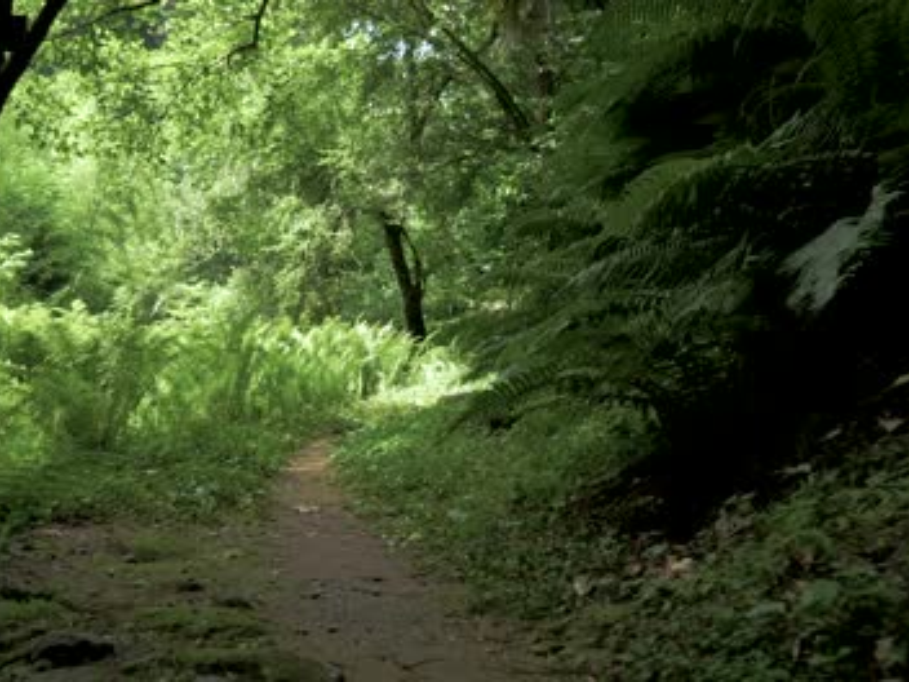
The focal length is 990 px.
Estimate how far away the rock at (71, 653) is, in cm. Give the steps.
Edge pixels: (28, 654), (116, 647)
True span ≈ 29.4 cm
Span in the image = sqrt((116 - 28)^2 + (654 - 647)^2) = 88 px
Depth = focal length * true span / span in the image = 990 * 29.4 / 88 = 330.8 cm
